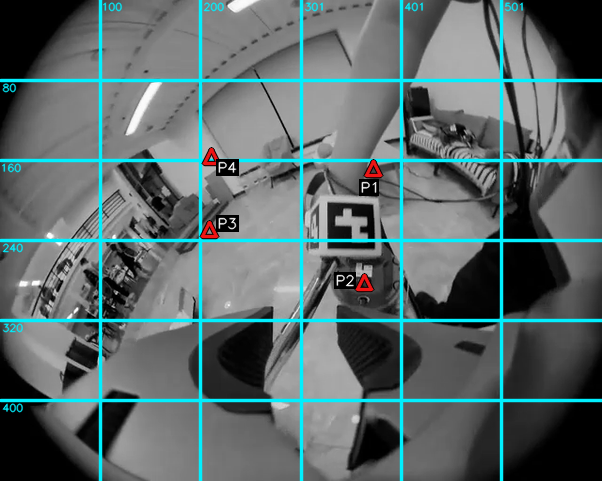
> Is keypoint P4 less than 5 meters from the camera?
Yes
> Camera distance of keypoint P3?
About 2.89 meters
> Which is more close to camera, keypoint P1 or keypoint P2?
Keypoint P2
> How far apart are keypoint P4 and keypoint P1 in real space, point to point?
About 3.88 meters
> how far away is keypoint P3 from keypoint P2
About 3.40 meters
